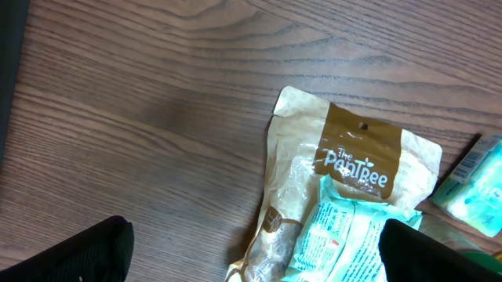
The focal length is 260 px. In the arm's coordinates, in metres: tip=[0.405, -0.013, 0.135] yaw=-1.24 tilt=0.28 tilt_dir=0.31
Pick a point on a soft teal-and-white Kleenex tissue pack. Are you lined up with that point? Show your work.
Soft teal-and-white Kleenex tissue pack: pixel (467, 196)
Going straight down, the gripper lands at: (249, 151)
Error right in the image: about 0.183 m
Error up in the image: about -0.031 m
Image right, in the arm's axes = (cos(yaw), sin(yaw)) = (cos(-1.24), sin(-1.24)) = (0.325, -0.946)
Image up, in the arm's axes = (-sin(yaw), cos(yaw)) = (0.946, 0.325)
Move = error right * image right + error up * image up = 0.183 * (0.325, -0.946) + (-0.031) * (0.946, 0.325) = (0.030, -0.183) m
Target = tip + move = (0.405, -0.013) + (0.030, -0.183) = (0.435, -0.196) m
Length of the move = sqrt(0.030^2 + (-0.183)^2) = 0.185 m
Lined up (within 0.02 m)? 0.185 >= 0.02, so no
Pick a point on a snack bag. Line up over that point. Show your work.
Snack bag: pixel (379, 160)
Going straight down, the gripper lands at: (249, 151)
Error right in the image: about 0.106 m
Error up in the image: about -0.002 m
Image right, in the arm's axes = (cos(yaw), sin(yaw)) = (cos(-1.24), sin(-1.24)) = (0.325, -0.946)
Image up, in the arm's axes = (-sin(yaw), cos(yaw)) = (0.946, 0.325)
Move = error right * image right + error up * image up = 0.106 * (0.325, -0.946) + (-0.002) * (0.946, 0.325) = (0.033, -0.101) m
Target = tip + move = (0.405, -0.013) + (0.033, -0.101) = (0.438, -0.114) m
Length of the move = sqrt(0.033^2 + (-0.101)^2) = 0.106 m
Lined up before moving (within 0.02 m)? 0.106 >= 0.02, so no
